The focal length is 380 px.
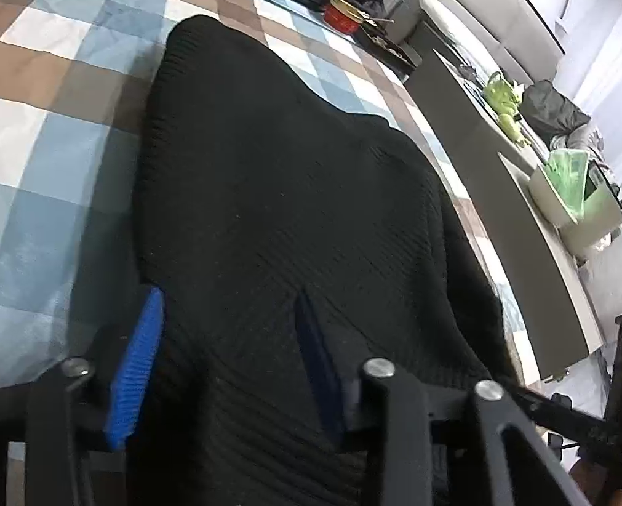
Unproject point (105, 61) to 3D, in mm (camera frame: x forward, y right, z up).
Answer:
(252, -167, 158)

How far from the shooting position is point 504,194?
25.99 inches

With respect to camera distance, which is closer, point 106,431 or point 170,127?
point 106,431

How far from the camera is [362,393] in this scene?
0.272 feet

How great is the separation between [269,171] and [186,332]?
0.442ft

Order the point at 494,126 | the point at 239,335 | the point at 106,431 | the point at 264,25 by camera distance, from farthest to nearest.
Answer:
the point at 494,126, the point at 264,25, the point at 239,335, the point at 106,431

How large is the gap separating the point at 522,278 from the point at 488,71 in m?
2.277

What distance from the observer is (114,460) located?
137mm

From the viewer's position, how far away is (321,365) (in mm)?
97

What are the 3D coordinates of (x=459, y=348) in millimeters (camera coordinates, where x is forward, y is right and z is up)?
(260, 112, -72)

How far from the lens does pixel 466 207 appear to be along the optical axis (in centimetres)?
53.5

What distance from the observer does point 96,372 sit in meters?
0.075

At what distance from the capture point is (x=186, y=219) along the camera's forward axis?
0.187 meters

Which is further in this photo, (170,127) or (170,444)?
(170,127)

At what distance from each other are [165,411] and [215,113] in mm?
192

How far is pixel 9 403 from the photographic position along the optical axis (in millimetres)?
61

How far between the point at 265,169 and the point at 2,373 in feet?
0.657

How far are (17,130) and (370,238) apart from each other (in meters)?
0.255

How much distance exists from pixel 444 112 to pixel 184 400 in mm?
987

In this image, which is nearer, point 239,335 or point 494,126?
point 239,335

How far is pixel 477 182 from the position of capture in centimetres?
74.0

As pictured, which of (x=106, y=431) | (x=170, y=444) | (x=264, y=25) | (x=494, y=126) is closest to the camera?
(x=106, y=431)

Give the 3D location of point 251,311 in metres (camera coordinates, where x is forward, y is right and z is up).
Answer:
(0.186, -0.028, -0.029)
